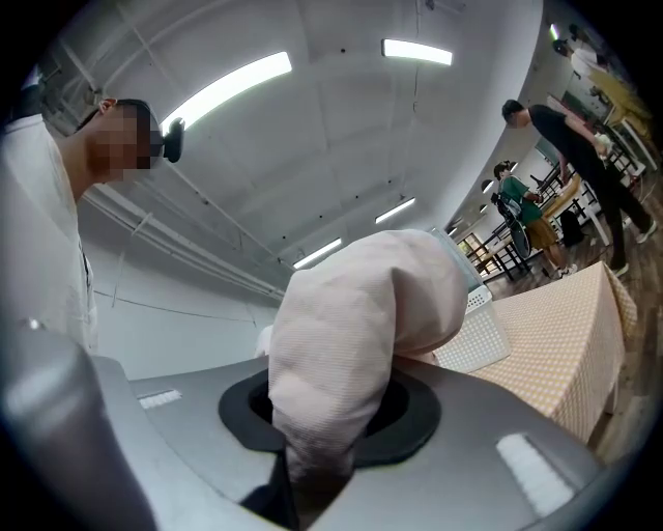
Operator: I need to know which of pixel 242,316 and pixel 314,130 is farther from the camera.
Options: pixel 314,130 | pixel 242,316
Robot: pixel 242,316
Operator: please estimate depth for pixel 295,173
Options: 8.1 feet | 1.5 feet | 4.6 feet | 2.6 feet
Robot: 8.1 feet
Operator: How far back from the lens is pixel 387,166?
Options: 10.6 feet | 15.5 feet
Robot: 10.6 feet
Operator: Compute the depth of pixel 271,298 in camera coordinates.
Options: 112.5 feet | 28.0 feet | 13.9 feet | 56.1 feet
Robot: 13.9 feet
Operator: Give the range difference of pixel 265,207 relative to pixel 253,169.
Options: 0.3 feet | 0.6 feet | 2.3 feet | 1.1 feet
Robot: 2.3 feet
Operator: Straight-line distance, pixel 271,298 to pixel 242,316?
Options: 5.2 feet | 3.0 feet
Robot: 5.2 feet
